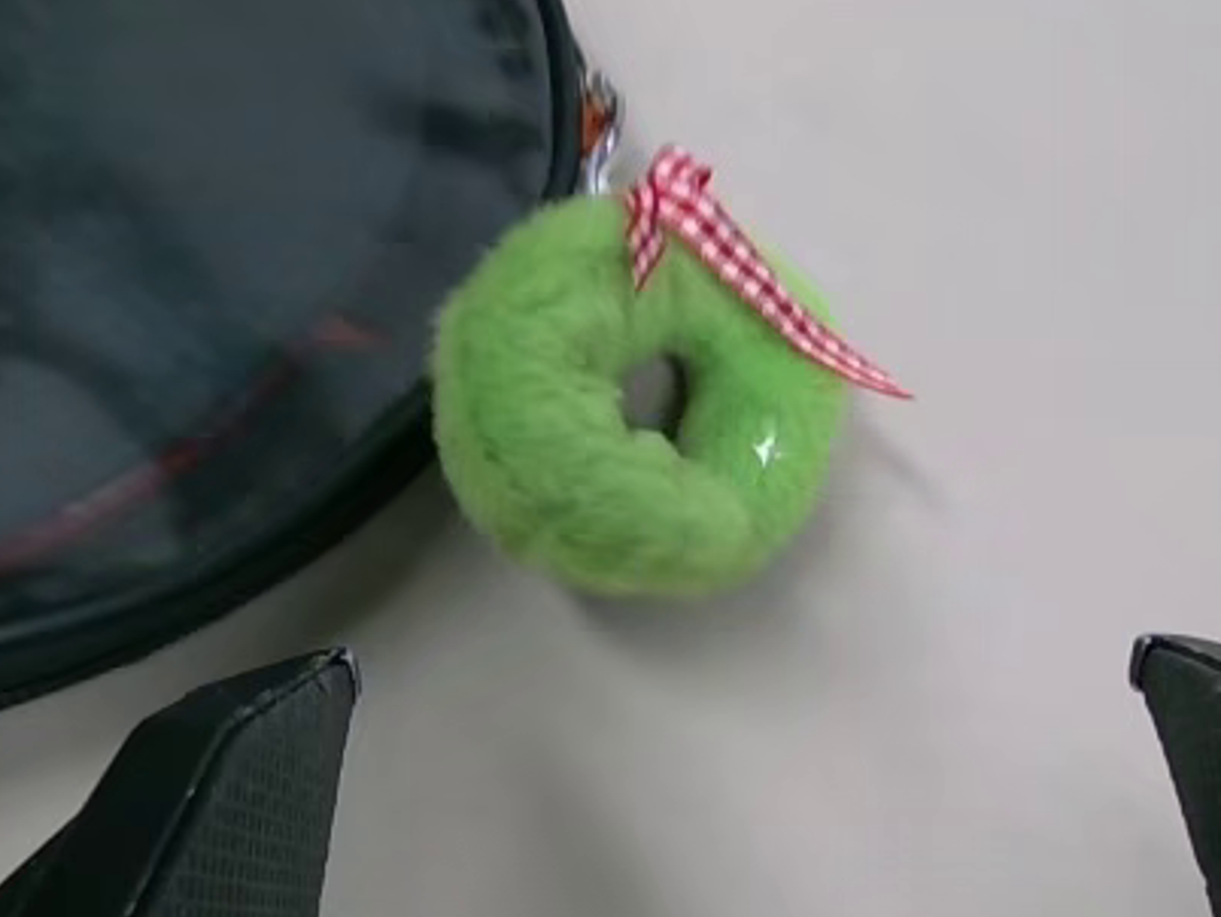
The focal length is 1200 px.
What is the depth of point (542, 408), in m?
0.15
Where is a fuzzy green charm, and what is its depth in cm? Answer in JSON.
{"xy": [605, 505], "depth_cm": 15.0}
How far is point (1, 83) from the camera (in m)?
0.17
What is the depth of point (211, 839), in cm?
7.2
